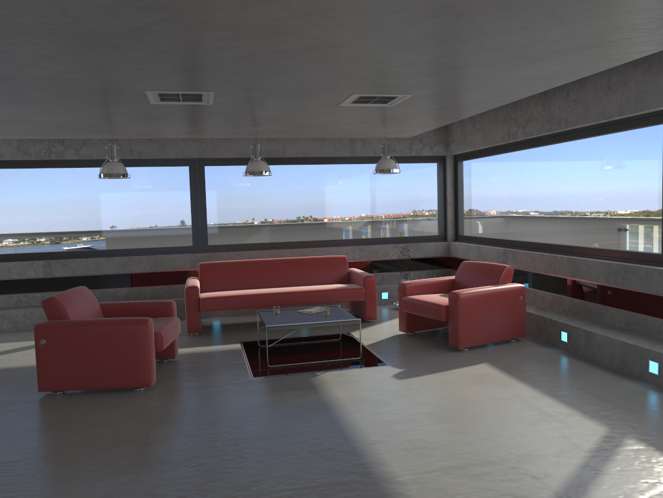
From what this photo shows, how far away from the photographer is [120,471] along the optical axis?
3668mm

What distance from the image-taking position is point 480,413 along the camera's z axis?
4.48m

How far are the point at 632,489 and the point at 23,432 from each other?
4.19m

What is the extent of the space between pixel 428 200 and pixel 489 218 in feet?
4.50

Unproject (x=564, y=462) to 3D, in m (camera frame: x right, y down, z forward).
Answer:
(1.46, 1.34, 3.61)

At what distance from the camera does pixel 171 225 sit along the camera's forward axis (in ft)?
29.8

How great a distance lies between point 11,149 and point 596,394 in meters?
8.19

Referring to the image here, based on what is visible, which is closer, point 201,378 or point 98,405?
point 98,405

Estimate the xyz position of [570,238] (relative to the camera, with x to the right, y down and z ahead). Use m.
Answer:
(2.92, -0.12, 7.01)

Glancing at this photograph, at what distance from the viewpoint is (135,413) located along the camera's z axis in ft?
15.5

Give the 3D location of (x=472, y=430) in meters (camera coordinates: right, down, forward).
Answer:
(1.02, 1.31, 4.14)

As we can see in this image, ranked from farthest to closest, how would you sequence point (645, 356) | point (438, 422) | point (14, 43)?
point (645, 356) → point (438, 422) → point (14, 43)

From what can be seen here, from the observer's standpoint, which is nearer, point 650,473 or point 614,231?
point 650,473

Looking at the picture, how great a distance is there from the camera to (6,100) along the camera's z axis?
4957mm

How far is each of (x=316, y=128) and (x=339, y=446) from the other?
4.48 metres

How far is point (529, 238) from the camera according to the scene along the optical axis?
7870 millimetres

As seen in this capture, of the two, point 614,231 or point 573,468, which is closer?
point 573,468

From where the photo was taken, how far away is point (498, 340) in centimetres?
655

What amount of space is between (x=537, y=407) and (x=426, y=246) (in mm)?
5500

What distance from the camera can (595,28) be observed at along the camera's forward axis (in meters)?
3.38

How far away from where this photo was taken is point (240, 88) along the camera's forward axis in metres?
4.77

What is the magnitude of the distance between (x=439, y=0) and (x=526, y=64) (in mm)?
1665

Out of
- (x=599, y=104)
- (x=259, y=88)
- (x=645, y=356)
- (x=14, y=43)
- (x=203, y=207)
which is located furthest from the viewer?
(x=203, y=207)
